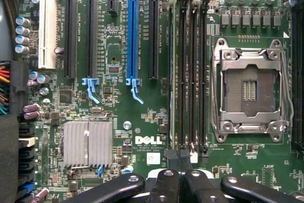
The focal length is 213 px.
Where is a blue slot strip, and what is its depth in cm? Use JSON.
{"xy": [132, 31], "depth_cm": 20.5}
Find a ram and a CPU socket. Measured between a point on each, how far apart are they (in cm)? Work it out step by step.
Ram: at (173, 75), depth ≈ 20.5 cm
CPU socket: at (248, 88), depth ≈ 21.3 cm
Difference in the image plane ≈ 7.7 cm
Depth difference = 21.3 − 20.5 = 0.8 cm
Straight-line distance = √(difference in the image plane² + depth difference²) = √(7.7² + 0.8²) = 7.7 cm
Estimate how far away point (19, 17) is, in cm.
20.3
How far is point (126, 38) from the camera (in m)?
0.21
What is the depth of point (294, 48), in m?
0.21
